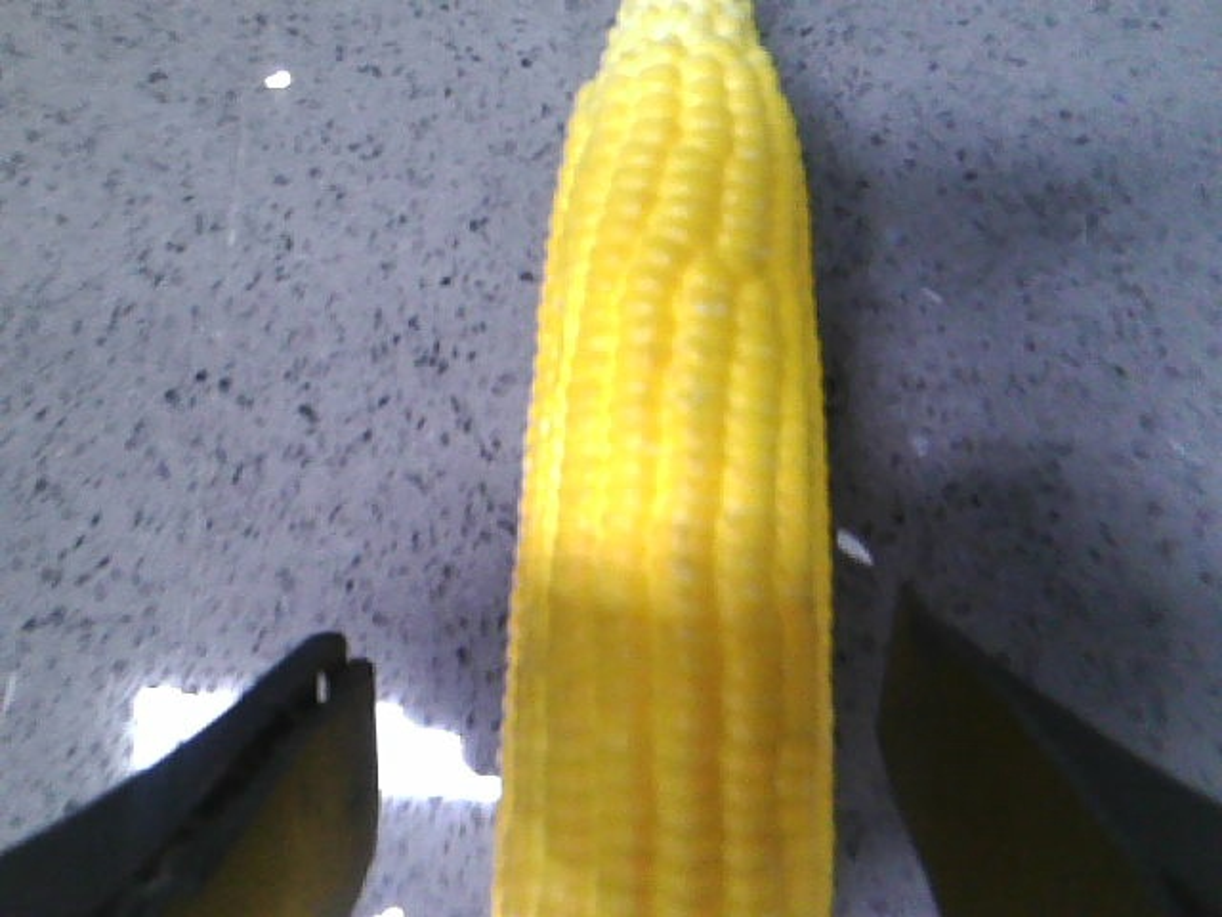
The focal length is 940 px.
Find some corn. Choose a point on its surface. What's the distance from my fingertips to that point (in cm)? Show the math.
Where the fingertips would meet: pixel (629, 694), depth: about 11.7 cm
Corn: pixel (669, 749), depth: about 12.7 cm
Forward = object depth - fingertip depth = 12.7 - 11.7 = 1.0 cm
Right of the fingertips: about 0.6 cm
Down from the fingertips: about 1.0 cm
Straight-line distance = sqrt(forward^2 + right^2 + down^2) = sqrt(1.0^2 + 0.6^2 + 1.0^2) = 1.5 cm
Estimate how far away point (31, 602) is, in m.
0.18
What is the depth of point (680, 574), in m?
0.13
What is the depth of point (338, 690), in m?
0.10
